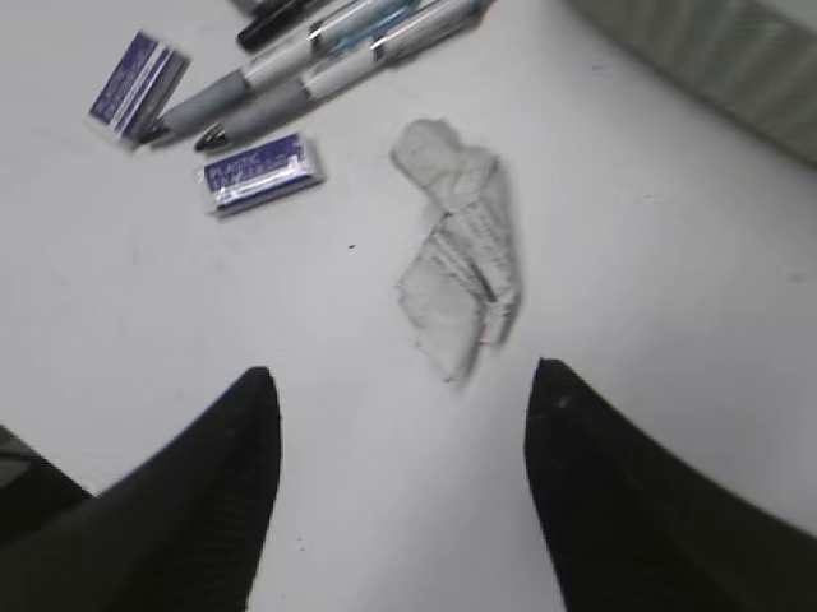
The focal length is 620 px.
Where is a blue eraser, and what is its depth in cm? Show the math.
Pixel: (258, 172)
Edges: (205, 193), (316, 153)
Apparent size = √((316 − 205)² + (193 − 153)²) = 118 px
Physical size ≈ 4.8 cm
Depth = focal length × physical size / apparent size = 620 × 4.8 / 118 = 25.2 cm
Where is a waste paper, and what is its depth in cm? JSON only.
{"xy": [460, 255], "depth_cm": 23.7}
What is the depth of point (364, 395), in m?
0.249
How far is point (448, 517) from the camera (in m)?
0.241
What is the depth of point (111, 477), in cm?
26.4
